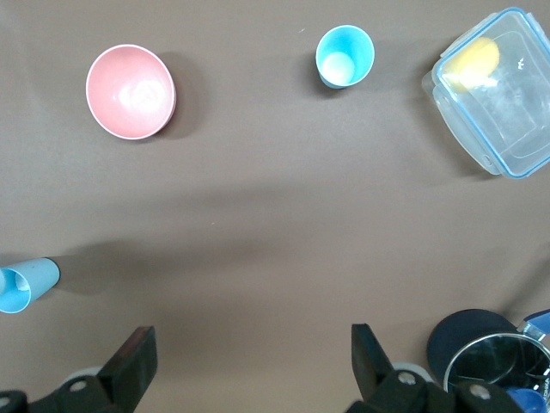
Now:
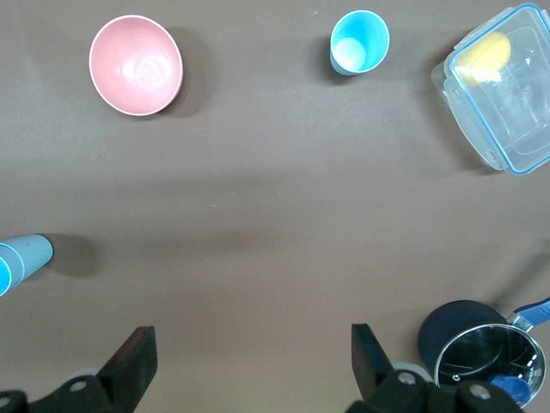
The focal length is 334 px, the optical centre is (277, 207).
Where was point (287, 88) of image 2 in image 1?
[278, 104]
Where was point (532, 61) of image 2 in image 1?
[521, 64]
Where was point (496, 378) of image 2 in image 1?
[508, 390]
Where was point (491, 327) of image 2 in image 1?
[500, 337]
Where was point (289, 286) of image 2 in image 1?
[291, 300]
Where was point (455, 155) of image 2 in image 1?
[451, 161]
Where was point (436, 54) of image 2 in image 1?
[425, 63]
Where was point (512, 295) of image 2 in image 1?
[522, 302]
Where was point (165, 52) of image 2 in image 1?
[158, 77]
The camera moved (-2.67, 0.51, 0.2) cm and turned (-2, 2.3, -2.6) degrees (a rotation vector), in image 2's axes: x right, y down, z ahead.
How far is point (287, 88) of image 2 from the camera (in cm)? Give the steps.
In image 1: (278, 104)
Lens distortion: small
With the camera's turn undone = (278, 104) rotated by (2, -2.3, 2.6) degrees = (270, 91)
Parallax in x = 270 - 287 = -17 px
Pixels from centre = 270 - 277 = -7 px
Depth = (focal length × move right - pixels from centre × move ahead) / parallax = (334 × (-2.67) - (-7) × 0.2) / (-17) = (-891.78 - (-1.4)) / (-17) = -890.38 / (-17) = 52.4 cm
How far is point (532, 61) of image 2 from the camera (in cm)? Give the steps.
In image 1: (521, 64)
Lens distortion: small
With the camera's turn undone = (521, 64) rotated by (2, -2.3, 2.6) degrees = (511, 65)
Parallax in x = 511 - 532 = -21 px
Pixels from centre = 511 - 277 = 234 px
Depth = (focal length × move right - pixels from centre × move ahead) / parallax = (334 × (-2.67) - 234 × 0.2) / (-21) = (-891.78 - 46.8) / (-21) = -938.58 / (-21) = 44.7 cm
